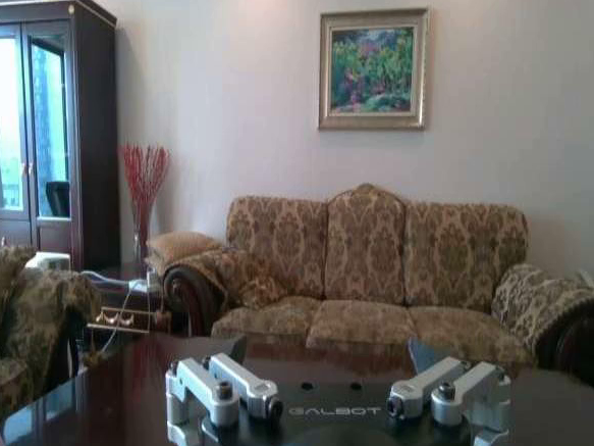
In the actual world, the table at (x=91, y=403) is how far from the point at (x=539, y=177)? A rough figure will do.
276cm

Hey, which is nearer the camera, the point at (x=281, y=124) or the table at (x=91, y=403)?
the table at (x=91, y=403)

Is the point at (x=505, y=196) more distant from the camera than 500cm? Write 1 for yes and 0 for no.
0

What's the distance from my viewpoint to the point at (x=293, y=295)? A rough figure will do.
229cm

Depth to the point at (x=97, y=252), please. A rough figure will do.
281cm

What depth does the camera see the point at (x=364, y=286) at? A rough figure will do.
223cm

